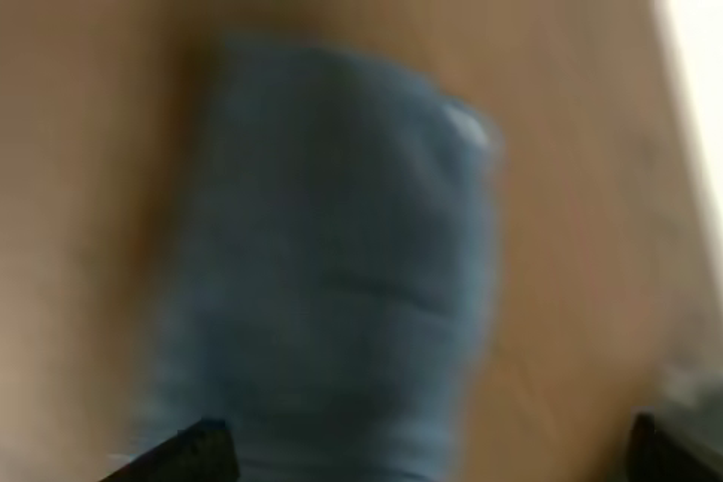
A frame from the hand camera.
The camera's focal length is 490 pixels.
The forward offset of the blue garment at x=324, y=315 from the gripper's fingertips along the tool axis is 0.122 m.
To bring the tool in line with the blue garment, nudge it left.
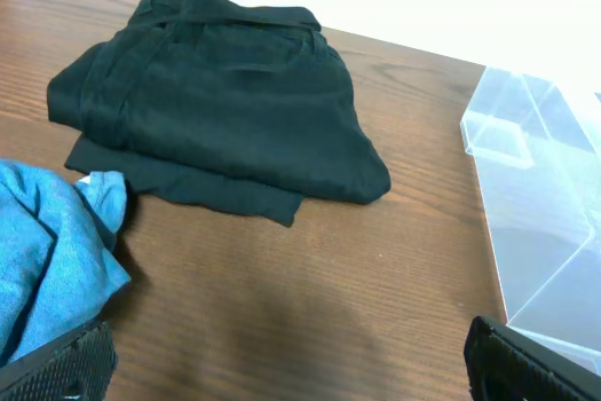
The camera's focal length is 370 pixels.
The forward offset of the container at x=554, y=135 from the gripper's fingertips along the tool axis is 0.163 m.
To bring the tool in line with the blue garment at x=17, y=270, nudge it left.
